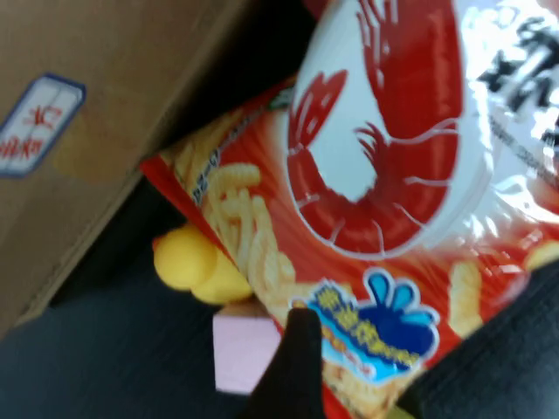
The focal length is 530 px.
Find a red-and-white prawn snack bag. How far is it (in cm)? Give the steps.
Pixel: (379, 194)
Edges: (305, 58), (514, 297)
Size in the image = sqrt((514 - 305)^2 + (297 - 58)^2) = 317 px
Physical size ≈ 9.9 cm
Distance = focal length * physical size / size in the image = 530 * 9.9 / 317 = 16.6 cm
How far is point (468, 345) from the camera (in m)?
0.26
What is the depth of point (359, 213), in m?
0.17
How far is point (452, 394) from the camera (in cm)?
26.0
